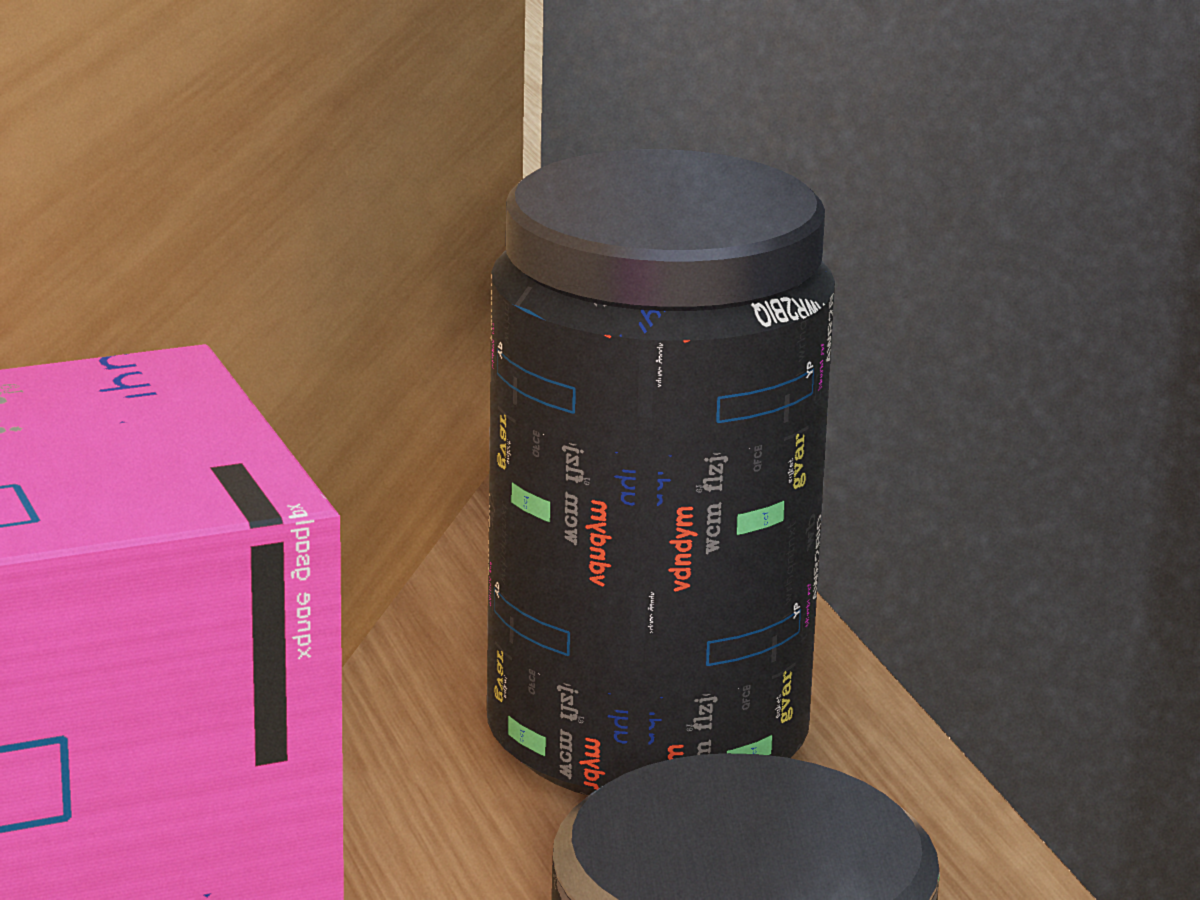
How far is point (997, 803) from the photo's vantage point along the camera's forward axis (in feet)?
2.60

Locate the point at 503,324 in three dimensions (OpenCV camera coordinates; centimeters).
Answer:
(-2.3, -3.0, 75.8)

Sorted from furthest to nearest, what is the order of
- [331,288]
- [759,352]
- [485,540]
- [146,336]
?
[485,540]
[331,288]
[759,352]
[146,336]

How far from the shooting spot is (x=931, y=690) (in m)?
1.06

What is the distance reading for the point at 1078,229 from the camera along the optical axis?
0.92 metres

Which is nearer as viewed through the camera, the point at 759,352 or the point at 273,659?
the point at 273,659

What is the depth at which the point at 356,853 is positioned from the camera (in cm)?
76.4

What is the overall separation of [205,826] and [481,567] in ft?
1.37

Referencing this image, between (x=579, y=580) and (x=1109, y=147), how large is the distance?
22.9 centimetres

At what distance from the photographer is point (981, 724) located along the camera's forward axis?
1.02 m

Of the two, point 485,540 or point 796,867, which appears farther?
point 485,540

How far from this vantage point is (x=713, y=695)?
2.535ft

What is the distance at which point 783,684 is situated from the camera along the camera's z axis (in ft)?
2.58

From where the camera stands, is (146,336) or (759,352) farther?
(759,352)

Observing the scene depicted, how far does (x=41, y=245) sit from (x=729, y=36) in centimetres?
56.7

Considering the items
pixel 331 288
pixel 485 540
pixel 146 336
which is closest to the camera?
pixel 146 336

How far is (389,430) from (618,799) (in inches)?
6.93

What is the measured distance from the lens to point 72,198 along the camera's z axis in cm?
63.9

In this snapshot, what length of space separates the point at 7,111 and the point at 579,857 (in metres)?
0.21

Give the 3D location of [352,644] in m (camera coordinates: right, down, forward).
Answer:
(-0.066, 0.052, 0.856)

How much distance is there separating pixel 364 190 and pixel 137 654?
1.163 ft

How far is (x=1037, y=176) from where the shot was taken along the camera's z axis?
94.0cm

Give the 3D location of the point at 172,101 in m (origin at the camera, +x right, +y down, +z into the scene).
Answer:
(-0.091, -0.074, 0.684)
